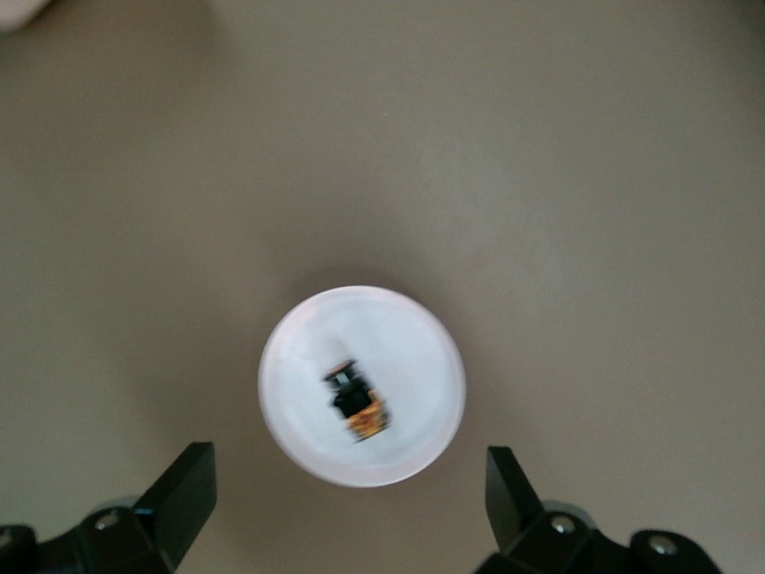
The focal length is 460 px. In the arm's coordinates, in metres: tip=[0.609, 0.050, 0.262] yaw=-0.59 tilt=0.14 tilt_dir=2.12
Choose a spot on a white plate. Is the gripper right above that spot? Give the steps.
White plate: pixel (404, 352)
Going straight down, the gripper lands at: (407, 338)
Gap right in the image ≈ -0.003 m
Gap up in the image ≈ -0.013 m
Image right, in the arm's axes = (cos(yaw), sin(yaw)) = (cos(-0.59), sin(-0.59)) = (0.831, -0.556)
Image up, in the arm's axes = (-sin(yaw), cos(yaw)) = (0.556, 0.831)
Move = gap right * image right + gap up * image up = -0.003 * (0.831, -0.556) + (-0.013) * (0.556, 0.831) = (-0.010, -0.009) m
Goal = tip + move = (0.609, 0.050) + (-0.010, -0.009) = (0.599, 0.041) m
Length of the move = sqrt((-0.010)^2 + (-0.009)^2) = 0.013 m
Lined up (within 0.02 m)? 0.013 < 0.02, so yes
